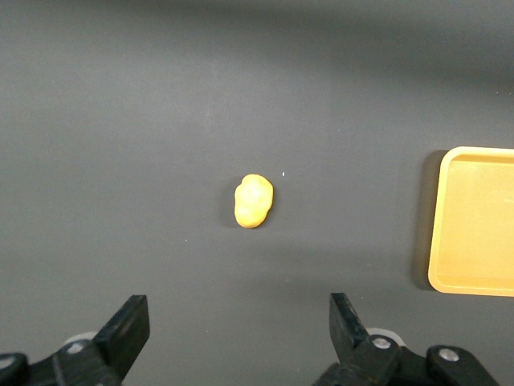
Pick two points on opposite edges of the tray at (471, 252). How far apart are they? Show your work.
Physical span ≈ 26.3 cm
Edges: (471, 147), (471, 293)
Span in pixels = 293 - 147 = 146 px
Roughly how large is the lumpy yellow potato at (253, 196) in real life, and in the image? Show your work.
Physical span ≈ 9.1 cm
Edges: (253, 174), (253, 227)
Span in pixels = 227 - 174 = 53 px
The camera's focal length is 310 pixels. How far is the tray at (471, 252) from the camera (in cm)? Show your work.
Distance = focal length · physical span / span in pixels = 310 · 26.3 / 146 = 55.8 cm
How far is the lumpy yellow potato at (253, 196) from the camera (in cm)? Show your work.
Distance = focal length · physical span / span in pixels = 310 · 9.1 / 53 = 53.2 cm
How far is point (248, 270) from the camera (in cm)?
59.1
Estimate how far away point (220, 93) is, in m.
0.556
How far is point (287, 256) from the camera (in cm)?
58.7
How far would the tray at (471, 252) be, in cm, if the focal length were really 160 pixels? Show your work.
Distance = focal length · physical span / span in pixels = 160 · 26.3 / 146 = 28.8 cm
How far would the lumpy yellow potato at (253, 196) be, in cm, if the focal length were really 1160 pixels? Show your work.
Distance = focal length · physical span / span in pixels = 1160 · 9.1 / 53 = 199.2 cm
